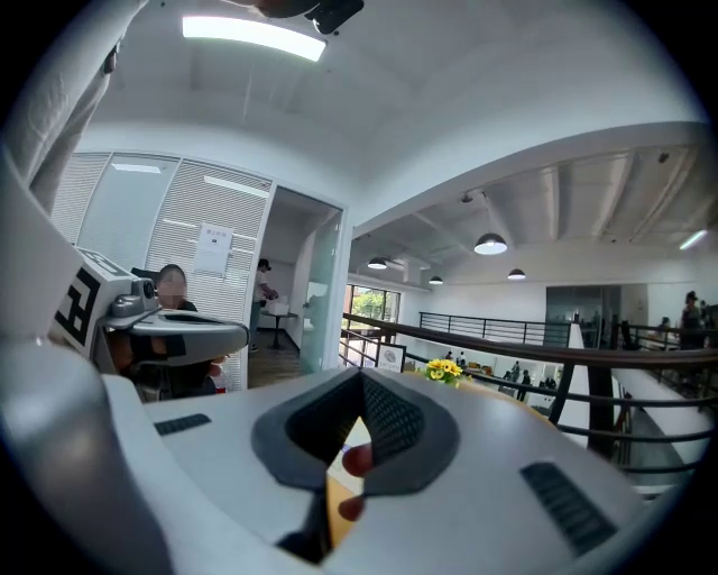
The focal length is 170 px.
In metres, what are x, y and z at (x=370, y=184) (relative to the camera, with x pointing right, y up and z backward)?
(0.127, 1.207, -1.834)

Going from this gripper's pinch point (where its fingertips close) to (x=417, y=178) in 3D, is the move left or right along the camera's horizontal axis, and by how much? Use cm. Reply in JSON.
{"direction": "right", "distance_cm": 49.4}

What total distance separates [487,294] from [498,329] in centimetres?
109.8

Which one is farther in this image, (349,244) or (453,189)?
(349,244)

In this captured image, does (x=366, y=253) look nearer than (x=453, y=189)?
No

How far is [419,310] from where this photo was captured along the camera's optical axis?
6345 millimetres

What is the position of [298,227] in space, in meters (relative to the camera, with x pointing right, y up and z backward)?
(-1.468, 1.413, -3.812)

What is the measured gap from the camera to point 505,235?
328.4cm

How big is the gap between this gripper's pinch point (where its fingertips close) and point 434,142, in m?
1.729

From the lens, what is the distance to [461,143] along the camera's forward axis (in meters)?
0.898

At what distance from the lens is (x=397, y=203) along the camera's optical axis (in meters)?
1.411

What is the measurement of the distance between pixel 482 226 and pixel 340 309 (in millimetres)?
3662

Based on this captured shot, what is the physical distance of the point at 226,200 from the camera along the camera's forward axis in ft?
4.034

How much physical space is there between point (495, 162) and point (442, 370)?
1.173 metres

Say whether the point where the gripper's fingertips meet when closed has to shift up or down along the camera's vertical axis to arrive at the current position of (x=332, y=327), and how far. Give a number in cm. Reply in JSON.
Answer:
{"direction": "down", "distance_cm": 39.3}

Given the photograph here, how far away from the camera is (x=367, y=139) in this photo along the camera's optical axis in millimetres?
1884

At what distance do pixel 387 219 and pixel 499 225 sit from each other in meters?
3.202

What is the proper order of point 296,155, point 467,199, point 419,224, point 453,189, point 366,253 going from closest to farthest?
point 453,189, point 296,155, point 467,199, point 419,224, point 366,253

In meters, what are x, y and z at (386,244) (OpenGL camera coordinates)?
(0.786, 1.251, -4.920)

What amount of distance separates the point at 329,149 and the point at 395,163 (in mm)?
887

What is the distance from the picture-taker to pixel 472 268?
4.757 metres

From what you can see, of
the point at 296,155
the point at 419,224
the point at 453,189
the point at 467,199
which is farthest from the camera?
the point at 419,224

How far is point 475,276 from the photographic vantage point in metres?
4.688

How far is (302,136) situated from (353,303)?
4.425 metres

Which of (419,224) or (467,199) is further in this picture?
(419,224)

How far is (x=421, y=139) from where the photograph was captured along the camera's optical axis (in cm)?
122.4

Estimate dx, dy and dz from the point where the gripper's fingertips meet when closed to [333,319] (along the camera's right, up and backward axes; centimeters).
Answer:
(-27.9, -30.8, -169.2)
